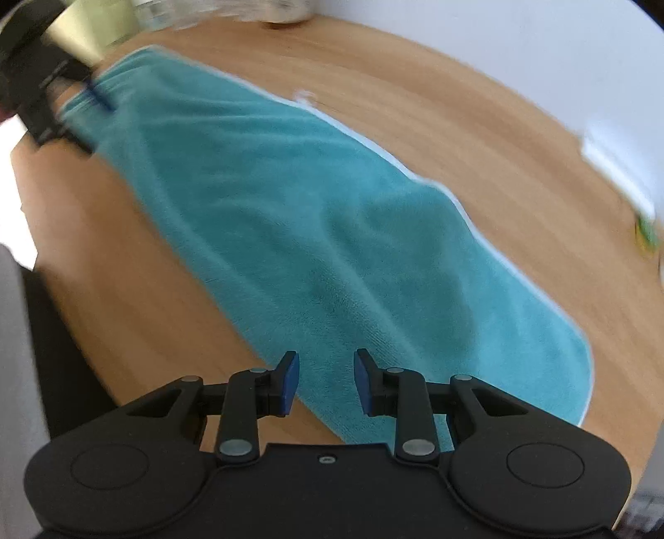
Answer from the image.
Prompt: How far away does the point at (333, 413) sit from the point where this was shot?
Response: I'd estimate 181mm.

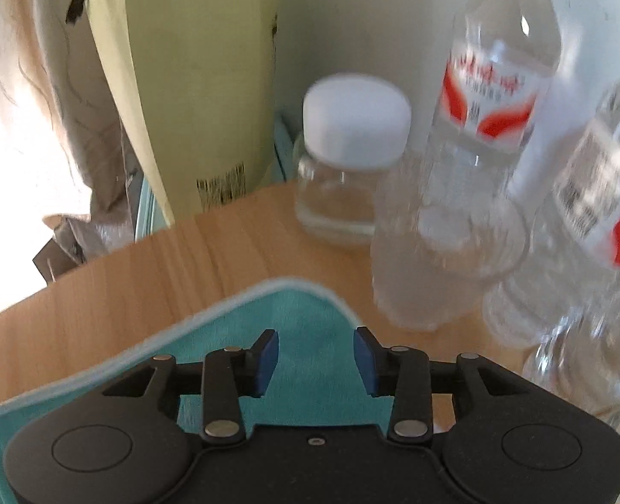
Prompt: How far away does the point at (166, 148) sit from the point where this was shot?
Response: I'd estimate 236mm.

